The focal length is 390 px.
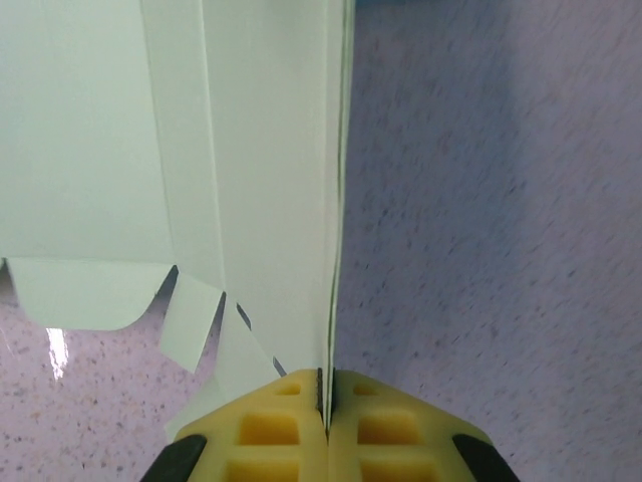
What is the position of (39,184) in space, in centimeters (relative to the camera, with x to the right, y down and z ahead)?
(-13.5, -2.9, 18.6)

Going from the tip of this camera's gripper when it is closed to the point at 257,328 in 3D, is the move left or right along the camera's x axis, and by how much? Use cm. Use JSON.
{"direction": "left", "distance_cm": 2.7}

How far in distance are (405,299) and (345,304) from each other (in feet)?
0.141

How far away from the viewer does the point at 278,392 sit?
0.078m

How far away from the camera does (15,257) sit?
7.75 inches

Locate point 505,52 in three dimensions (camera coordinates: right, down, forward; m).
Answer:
(0.128, -0.135, 0.273)

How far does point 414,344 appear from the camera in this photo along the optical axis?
0.276 meters

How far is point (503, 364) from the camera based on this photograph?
0.288 meters

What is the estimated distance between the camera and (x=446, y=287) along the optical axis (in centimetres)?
27.7

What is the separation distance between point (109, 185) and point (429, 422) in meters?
0.181

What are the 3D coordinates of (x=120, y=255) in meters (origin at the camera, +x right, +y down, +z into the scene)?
(-0.102, 0.005, 0.197)

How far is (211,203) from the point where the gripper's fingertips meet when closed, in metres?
0.111

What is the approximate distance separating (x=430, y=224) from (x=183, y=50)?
185 millimetres

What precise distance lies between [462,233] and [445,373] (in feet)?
0.331

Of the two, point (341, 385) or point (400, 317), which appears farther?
point (400, 317)

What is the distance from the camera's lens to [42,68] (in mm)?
174

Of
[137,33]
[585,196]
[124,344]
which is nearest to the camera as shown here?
[137,33]

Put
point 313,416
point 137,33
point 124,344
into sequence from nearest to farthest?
1. point 313,416
2. point 137,33
3. point 124,344

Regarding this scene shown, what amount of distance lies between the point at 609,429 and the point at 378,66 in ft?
1.075

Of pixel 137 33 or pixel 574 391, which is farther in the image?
pixel 574 391

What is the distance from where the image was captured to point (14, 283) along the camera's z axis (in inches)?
7.90

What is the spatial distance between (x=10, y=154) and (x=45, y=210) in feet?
0.095

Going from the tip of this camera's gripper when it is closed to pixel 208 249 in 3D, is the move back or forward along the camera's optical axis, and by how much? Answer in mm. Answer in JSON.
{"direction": "forward", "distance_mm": 92}

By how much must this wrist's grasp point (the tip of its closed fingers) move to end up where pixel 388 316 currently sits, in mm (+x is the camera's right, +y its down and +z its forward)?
(44, 15, 179)

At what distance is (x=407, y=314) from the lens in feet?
0.899

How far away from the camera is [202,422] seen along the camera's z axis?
6.7 cm
